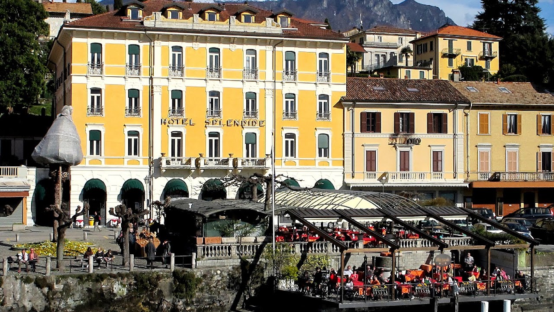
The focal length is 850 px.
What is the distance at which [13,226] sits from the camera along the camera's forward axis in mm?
51406

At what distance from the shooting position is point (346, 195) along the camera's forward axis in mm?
41438

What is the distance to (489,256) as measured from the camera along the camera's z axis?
35.5m

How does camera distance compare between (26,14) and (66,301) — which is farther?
(26,14)

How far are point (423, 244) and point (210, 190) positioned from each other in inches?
754

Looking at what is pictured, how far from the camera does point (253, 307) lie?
119ft

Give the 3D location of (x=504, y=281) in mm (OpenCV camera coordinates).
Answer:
(9484, 5235, 35469)

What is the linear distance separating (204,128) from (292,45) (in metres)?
8.49

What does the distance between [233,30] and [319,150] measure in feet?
33.6

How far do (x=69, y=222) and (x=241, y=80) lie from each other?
24.8 meters

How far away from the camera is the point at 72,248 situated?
38.8 meters

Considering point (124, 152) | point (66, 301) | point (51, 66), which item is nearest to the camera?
point (66, 301)

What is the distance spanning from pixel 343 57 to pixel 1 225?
84.5 ft

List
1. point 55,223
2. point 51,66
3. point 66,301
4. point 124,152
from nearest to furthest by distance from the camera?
point 66,301
point 55,223
point 124,152
point 51,66

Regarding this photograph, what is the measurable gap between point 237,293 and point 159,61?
955 inches

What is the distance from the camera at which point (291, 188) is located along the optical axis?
4584 cm

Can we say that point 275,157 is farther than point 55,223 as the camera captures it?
Yes

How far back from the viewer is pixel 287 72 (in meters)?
59.0

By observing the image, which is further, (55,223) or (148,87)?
(148,87)

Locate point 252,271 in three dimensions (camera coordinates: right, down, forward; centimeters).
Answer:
(-104, 501, 3684)

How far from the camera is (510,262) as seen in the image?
3894cm

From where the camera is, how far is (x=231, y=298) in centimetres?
3628

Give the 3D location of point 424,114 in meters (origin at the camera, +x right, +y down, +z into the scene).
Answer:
(10.72, -3.00, 61.56)
